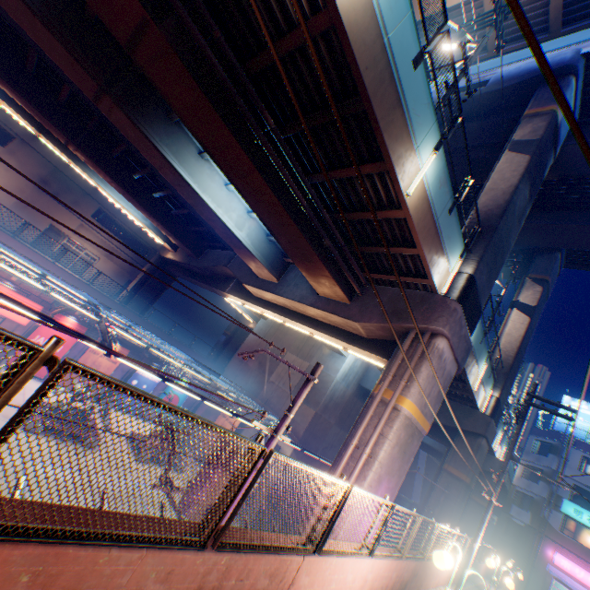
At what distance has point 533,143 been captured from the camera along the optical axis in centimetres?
1444

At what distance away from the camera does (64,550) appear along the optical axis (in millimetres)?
2289

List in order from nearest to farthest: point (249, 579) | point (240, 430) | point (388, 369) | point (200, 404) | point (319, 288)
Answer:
point (249, 579) < point (388, 369) < point (319, 288) < point (240, 430) < point (200, 404)

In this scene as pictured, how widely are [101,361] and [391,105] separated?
25.4 m

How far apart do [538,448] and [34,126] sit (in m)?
56.1

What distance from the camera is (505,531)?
30.8 meters

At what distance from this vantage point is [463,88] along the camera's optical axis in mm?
20047

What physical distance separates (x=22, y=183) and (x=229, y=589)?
146 ft

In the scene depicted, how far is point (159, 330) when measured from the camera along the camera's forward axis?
25.6m

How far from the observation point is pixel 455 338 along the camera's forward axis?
11781mm

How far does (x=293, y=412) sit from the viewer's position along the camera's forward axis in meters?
7.01

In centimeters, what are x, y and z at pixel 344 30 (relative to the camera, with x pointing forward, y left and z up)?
(598, -100, 535)

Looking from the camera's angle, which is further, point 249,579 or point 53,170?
point 53,170

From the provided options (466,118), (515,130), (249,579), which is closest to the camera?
(249,579)

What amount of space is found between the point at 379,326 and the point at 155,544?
1099 centimetres

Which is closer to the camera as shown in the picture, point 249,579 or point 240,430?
point 249,579

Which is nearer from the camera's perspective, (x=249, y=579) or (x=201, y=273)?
(x=249, y=579)

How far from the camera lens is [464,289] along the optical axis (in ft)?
38.8

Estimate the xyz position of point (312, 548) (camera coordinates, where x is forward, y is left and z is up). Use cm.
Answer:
(475, -29, -409)

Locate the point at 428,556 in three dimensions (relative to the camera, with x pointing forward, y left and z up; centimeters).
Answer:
(998, -451, -884)

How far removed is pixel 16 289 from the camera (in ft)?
61.9

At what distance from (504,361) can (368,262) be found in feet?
54.0

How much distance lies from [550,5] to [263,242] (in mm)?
17928
